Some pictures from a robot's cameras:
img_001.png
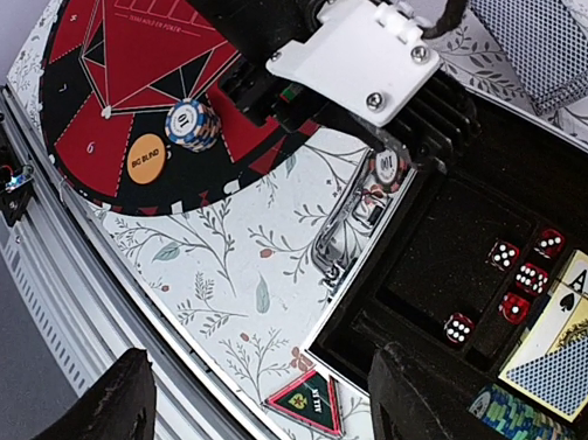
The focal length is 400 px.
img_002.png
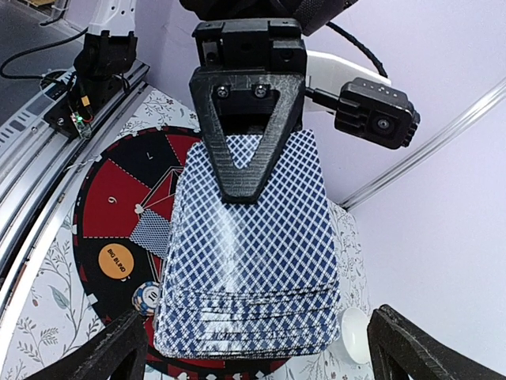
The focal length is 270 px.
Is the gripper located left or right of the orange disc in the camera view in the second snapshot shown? Right.
